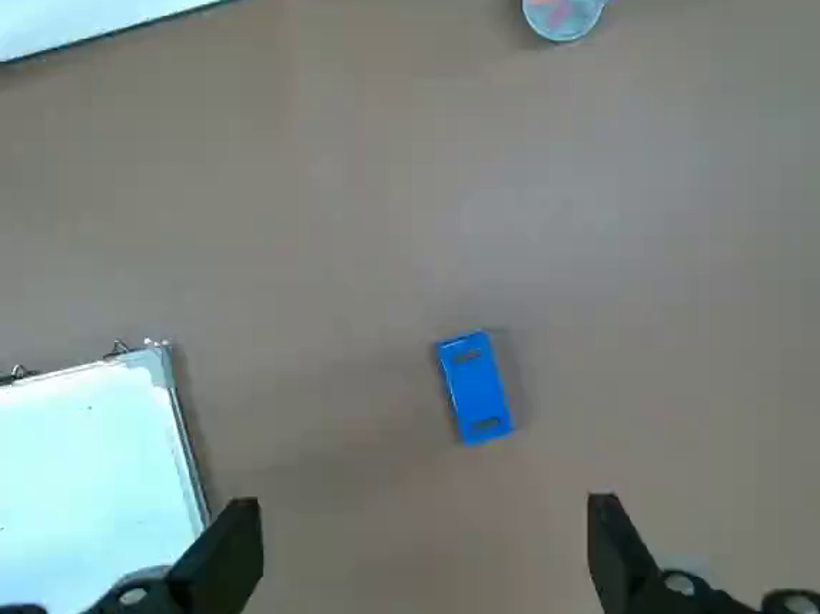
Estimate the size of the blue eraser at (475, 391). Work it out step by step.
Actual span ≈ 10.7 cm
Edges: (460, 337), (489, 439)
Apparent span = √((489 − 460)² + (439 − 337)²) = 106 px
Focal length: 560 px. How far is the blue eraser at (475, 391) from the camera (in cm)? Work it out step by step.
Depth = focal length × actual span / apparent span = 560 × 10.7 / 106 = 56.5 cm
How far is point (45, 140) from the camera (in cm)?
59.1
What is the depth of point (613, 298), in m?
0.579
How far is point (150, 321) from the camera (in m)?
0.599
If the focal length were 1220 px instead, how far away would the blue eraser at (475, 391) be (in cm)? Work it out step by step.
Depth = focal length × actual span / apparent span = 1220 × 10.7 / 106 = 123.2 cm
